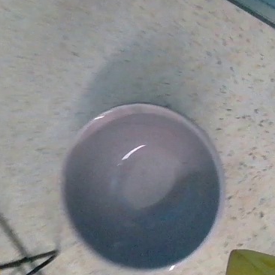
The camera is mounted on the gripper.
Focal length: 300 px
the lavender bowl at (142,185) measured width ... 11 centimeters
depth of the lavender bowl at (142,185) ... 26 centimeters
